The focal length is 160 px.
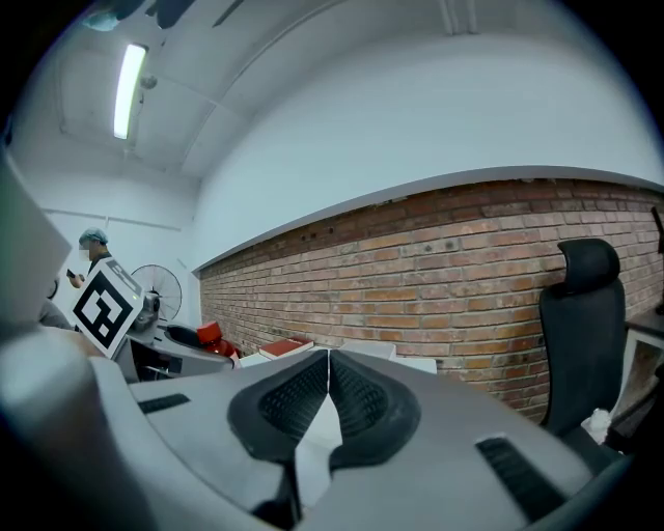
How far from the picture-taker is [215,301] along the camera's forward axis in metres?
1.56

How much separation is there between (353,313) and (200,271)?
2443 mm

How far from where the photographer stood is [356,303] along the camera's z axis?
70.0cm

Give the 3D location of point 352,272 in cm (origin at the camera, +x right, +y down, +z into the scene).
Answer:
(8.7, 2.3, 72.0)

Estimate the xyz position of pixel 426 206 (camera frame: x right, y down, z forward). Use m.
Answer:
(0.381, -0.246, 0.561)

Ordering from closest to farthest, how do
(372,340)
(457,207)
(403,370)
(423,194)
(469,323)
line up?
(403,370), (469,323), (457,207), (423,194), (372,340)

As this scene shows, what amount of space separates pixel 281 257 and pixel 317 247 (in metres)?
0.29

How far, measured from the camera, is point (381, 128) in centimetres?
51.8

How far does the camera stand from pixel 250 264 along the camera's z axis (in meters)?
1.17

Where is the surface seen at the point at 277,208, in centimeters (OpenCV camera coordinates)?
(-31.0, -32.4, 81.5)

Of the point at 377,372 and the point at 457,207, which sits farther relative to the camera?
the point at 457,207

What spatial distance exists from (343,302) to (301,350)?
1.049 ft

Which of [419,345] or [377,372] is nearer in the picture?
[377,372]

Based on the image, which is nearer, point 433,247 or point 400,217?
point 433,247

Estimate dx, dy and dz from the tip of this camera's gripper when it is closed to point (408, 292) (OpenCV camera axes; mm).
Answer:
(306, 50, 482)

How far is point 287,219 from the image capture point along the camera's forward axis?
0.77 m

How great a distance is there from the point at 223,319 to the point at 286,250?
120.1 centimetres

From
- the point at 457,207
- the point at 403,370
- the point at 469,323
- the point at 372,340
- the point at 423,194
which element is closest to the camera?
the point at 403,370

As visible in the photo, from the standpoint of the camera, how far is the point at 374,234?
2.217 feet

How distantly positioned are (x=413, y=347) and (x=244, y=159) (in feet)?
5.93

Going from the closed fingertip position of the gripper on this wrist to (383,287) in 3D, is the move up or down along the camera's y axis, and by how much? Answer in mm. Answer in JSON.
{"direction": "down", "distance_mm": 34}

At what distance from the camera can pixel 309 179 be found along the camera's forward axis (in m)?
0.70

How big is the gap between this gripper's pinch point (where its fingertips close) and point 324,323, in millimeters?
717

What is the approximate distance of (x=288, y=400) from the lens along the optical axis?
0.06 m

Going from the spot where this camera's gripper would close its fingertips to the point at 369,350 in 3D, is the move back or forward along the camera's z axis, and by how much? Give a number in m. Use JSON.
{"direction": "forward", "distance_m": 0.421}

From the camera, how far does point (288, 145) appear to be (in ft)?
2.65

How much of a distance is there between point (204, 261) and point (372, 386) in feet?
6.69
